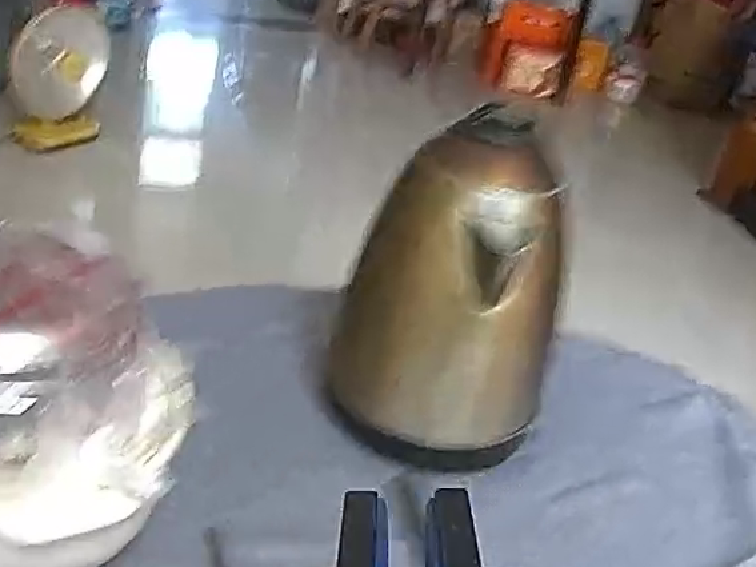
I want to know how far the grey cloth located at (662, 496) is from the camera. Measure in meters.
It's roughly 0.563 m from the lens.
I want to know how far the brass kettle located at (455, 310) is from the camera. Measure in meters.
It's roughly 0.491 m from the lens.
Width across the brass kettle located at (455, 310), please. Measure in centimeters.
roughly 13.3 cm
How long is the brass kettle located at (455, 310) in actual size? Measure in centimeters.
Maybe 23.9 cm.
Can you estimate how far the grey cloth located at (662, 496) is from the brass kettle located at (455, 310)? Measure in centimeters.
Approximately 22.1 cm.
